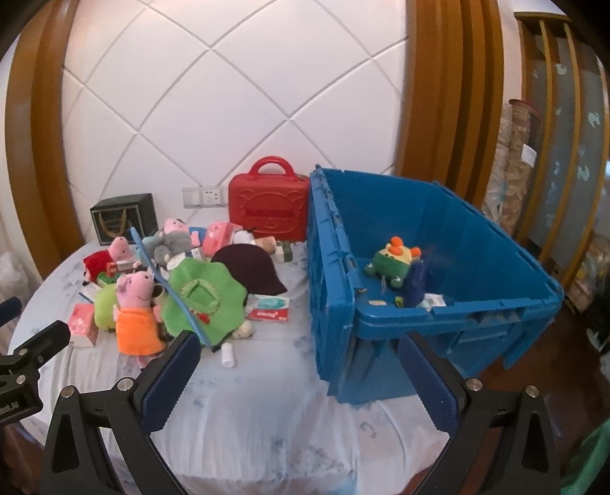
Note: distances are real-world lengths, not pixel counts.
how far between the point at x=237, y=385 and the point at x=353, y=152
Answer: Approximately 848 mm
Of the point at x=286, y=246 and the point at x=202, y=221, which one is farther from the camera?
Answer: The point at x=202, y=221
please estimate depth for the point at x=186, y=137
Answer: Approximately 739 mm
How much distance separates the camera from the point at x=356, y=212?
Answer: Approximately 723 mm
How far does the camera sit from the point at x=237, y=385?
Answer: Approximately 389 mm
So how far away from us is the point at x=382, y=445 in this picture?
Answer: Approximately 293 mm
